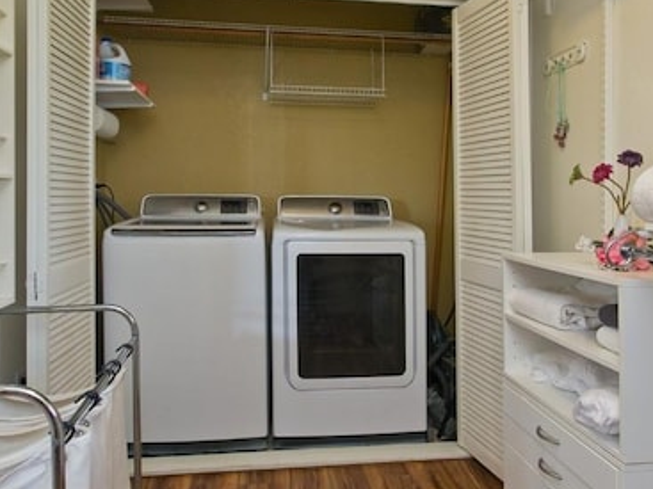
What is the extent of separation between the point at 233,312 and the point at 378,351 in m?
0.69

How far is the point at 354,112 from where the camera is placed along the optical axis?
10.4ft

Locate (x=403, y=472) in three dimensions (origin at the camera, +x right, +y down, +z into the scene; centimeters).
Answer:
(32, 95, 229)

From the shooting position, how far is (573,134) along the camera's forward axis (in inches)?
84.5

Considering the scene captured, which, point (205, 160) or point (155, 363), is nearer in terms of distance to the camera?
point (155, 363)

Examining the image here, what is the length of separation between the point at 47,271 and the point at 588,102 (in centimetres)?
203

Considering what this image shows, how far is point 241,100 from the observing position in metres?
3.06

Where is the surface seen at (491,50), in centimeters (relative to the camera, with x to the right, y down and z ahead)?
(65, -77, 212)

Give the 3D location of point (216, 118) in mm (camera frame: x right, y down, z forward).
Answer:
(-626, -718, 3054)

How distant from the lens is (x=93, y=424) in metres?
1.20

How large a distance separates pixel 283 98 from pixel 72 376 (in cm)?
185

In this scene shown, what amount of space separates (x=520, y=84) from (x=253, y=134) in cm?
159

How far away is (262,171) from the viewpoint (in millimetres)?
3104

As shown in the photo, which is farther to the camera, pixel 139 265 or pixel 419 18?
pixel 419 18

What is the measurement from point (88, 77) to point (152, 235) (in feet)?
2.28

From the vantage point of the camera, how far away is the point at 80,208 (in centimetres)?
209

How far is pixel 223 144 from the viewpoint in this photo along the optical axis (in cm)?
307

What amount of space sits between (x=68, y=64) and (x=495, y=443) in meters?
2.17

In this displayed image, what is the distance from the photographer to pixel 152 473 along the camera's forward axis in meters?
2.27

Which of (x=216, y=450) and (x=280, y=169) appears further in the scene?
(x=280, y=169)

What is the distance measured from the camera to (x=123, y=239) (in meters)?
2.37
